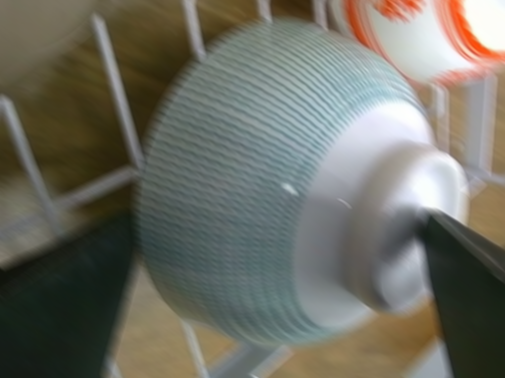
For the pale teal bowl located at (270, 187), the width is 4 inches.
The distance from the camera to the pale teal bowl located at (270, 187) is 5 inches.
